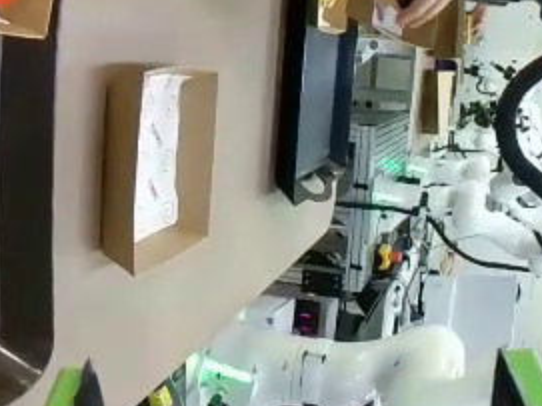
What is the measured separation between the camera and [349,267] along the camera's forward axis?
271.7 centimetres

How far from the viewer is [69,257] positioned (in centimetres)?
47.6

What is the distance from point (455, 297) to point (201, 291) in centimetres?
252.3

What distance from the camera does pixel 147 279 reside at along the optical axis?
0.599m

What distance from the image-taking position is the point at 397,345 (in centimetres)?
110.5

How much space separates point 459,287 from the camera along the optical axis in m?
3.063

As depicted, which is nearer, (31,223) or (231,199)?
(31,223)

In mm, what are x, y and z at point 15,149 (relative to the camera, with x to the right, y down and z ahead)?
(-142, -28, 385)

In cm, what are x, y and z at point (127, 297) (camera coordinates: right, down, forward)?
(-11.4, 7.5, 56.4)

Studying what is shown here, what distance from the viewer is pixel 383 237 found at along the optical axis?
280.6 centimetres

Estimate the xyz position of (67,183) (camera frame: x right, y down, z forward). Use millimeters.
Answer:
(-134, -12, 463)

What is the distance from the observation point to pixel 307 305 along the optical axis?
2.981 metres

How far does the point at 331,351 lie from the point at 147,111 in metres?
0.675

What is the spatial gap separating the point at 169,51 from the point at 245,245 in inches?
12.19

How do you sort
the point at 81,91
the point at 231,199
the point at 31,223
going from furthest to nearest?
the point at 231,199, the point at 81,91, the point at 31,223

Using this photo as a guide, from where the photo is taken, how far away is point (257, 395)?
1096 mm

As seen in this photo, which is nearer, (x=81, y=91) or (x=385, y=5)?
(x=81, y=91)

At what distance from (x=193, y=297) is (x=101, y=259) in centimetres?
19.0

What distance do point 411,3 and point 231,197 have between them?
0.936 ft

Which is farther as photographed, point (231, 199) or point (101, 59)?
point (231, 199)

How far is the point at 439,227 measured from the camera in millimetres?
2735

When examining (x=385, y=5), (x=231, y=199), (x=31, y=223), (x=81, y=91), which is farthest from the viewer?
(x=231, y=199)

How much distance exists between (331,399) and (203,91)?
64.8 cm
